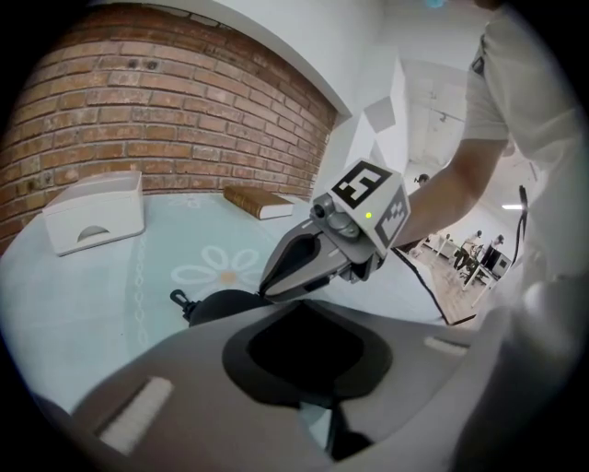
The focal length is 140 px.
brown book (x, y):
column 261, row 203
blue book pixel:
Not in the image.
